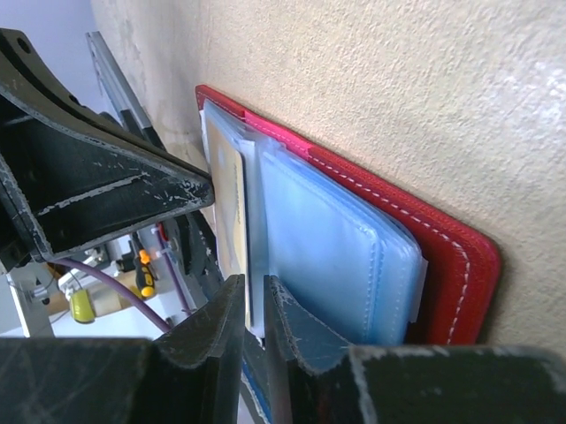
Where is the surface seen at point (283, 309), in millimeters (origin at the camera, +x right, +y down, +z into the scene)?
(0, 26, 101)

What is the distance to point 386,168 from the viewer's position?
0.296 feet

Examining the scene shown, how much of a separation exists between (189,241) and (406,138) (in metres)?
0.257

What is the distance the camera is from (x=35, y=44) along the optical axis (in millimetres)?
496

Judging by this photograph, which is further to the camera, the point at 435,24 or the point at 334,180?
the point at 334,180

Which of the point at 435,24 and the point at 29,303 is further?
the point at 29,303

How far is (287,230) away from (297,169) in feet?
0.077

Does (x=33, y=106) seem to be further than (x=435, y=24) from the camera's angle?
Yes

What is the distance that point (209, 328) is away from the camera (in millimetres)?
86

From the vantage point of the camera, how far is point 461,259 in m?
0.076

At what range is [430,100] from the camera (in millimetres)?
74

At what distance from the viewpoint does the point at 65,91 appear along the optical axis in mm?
181

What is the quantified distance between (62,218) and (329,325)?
0.136 m

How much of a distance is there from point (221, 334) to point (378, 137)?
0.057 metres

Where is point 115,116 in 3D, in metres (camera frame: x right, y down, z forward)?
(-0.241, -0.138, 0.536)

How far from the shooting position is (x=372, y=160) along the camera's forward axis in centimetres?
9.4

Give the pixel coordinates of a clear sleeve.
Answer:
[335,257]

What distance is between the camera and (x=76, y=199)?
0.564ft
